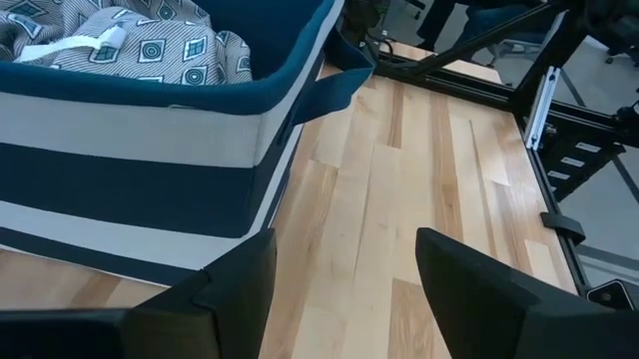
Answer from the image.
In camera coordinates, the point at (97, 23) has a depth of 8.9 in.
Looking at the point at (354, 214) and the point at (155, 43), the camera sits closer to the point at (155, 43).
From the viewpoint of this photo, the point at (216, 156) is 4.9 in away.
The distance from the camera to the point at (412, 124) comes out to 22.4 in.
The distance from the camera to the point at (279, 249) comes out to 14.1 in.
